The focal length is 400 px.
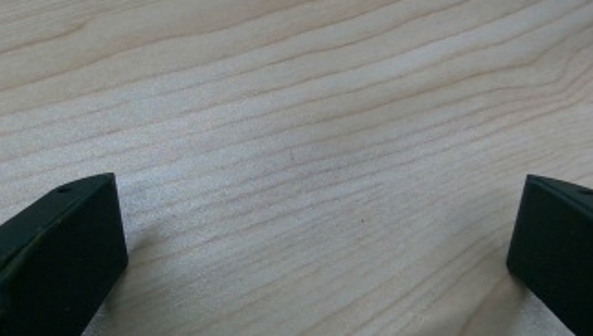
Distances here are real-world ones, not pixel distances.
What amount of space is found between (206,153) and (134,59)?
4.8 centimetres

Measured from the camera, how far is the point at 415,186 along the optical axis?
0.121 metres

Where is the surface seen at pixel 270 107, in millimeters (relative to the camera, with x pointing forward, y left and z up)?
(133, 9, 20)

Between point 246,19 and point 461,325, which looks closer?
point 461,325

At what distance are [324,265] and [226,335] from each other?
32mm

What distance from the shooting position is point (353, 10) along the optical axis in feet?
0.516

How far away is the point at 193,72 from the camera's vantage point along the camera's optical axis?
139mm

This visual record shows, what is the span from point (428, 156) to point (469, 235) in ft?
0.089

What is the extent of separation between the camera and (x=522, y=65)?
14.7 centimetres

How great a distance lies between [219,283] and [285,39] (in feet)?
0.298

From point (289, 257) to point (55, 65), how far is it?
108mm

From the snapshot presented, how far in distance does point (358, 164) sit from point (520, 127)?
0.056 metres

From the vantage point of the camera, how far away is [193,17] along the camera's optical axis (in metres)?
0.152

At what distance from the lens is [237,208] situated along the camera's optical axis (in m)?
0.116

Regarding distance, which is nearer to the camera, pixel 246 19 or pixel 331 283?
pixel 331 283

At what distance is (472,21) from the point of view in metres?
0.157

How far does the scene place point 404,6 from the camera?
0.159 metres

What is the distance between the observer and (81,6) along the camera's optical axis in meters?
0.154

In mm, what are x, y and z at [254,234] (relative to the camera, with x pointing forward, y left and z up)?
(112, 12, -19)

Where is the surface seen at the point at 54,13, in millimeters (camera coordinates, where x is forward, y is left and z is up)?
(151, 93, 59)
